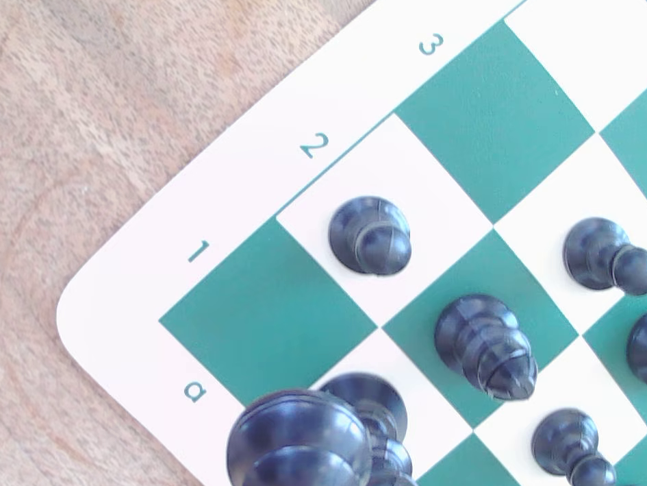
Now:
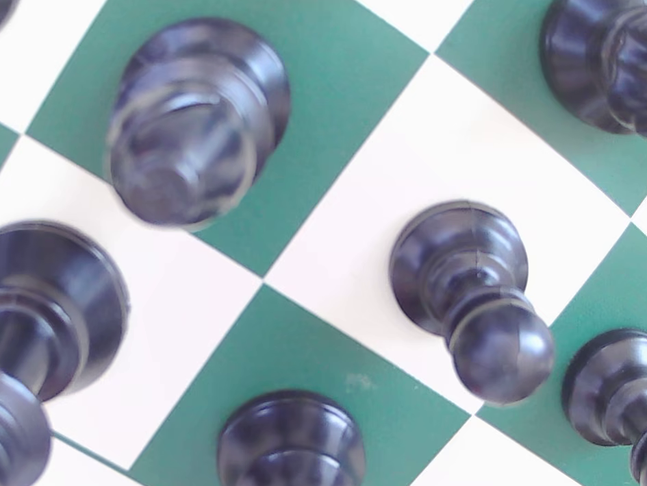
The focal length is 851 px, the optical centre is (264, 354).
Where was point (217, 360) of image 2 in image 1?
[436, 467]
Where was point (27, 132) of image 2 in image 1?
[382, 327]
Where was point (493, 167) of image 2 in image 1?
[592, 394]
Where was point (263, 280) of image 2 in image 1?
[473, 431]
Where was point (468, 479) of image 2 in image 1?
out of view
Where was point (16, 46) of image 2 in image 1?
[390, 279]
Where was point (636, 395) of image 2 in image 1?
out of view
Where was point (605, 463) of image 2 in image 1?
out of view
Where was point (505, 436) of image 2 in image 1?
out of view
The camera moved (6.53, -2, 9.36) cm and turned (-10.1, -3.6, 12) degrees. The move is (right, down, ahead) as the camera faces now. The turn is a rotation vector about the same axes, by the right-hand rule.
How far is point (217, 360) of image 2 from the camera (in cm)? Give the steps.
In image 1: (436, 467)
Lens distortion: small
Without the rotation = (436, 467) rotated by (10.1, 3.6, -12) degrees = (496, 274)
Parallax in x = 496 - 217 = 279 px
Pixels from centre = 496 - 264 = 232 px
Depth = (focal length * move right - pixels from centre * move ahead) / parallax = (851 * 6.53 - 232 * 9.36) / 279 = (5557.03 - 2171.52) / 279 = 3385.51 / 279 = 12.1 cm
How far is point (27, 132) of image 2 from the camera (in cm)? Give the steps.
In image 1: (382, 327)
Lens distortion: too large to triangulate
Estimated depth: about 10.1 cm
